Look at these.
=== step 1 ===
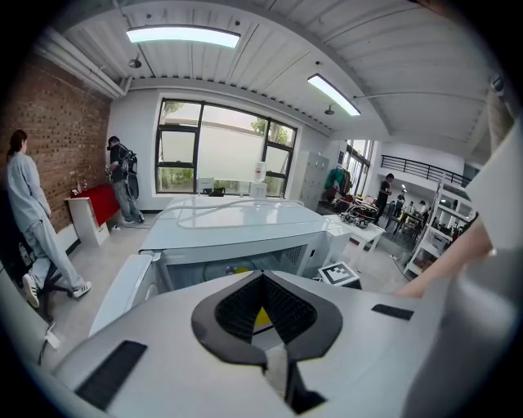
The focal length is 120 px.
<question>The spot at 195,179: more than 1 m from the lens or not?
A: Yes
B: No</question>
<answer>A</answer>
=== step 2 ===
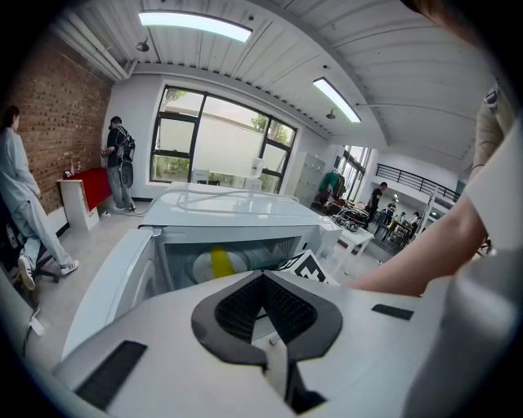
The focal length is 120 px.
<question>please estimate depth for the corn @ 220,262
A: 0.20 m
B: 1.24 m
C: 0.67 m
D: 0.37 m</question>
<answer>D</answer>
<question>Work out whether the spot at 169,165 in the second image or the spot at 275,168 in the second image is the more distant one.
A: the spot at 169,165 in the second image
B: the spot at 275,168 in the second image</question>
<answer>B</answer>
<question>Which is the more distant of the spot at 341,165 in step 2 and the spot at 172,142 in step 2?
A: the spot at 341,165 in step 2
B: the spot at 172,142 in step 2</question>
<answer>A</answer>
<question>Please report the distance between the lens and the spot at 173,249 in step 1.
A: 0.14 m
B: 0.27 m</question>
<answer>A</answer>
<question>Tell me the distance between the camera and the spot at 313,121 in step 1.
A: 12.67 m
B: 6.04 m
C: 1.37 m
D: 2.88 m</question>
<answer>D</answer>
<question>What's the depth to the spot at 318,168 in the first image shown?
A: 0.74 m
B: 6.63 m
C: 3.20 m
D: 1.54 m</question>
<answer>C</answer>
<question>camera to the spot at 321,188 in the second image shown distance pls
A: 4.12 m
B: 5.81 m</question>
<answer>A</answer>
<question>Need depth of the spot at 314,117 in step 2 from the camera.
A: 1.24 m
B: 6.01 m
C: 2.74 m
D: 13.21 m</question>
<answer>C</answer>
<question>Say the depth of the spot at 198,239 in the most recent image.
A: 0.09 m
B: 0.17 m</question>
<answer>B</answer>
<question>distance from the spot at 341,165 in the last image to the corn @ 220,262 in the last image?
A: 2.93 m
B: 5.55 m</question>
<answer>B</answer>
